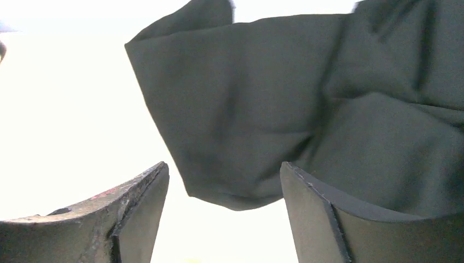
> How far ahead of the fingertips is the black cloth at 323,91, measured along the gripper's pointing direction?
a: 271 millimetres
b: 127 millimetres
b
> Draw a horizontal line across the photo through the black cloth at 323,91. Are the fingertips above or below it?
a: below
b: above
a
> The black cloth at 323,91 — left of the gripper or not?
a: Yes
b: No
b
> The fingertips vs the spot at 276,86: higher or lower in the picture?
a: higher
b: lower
b
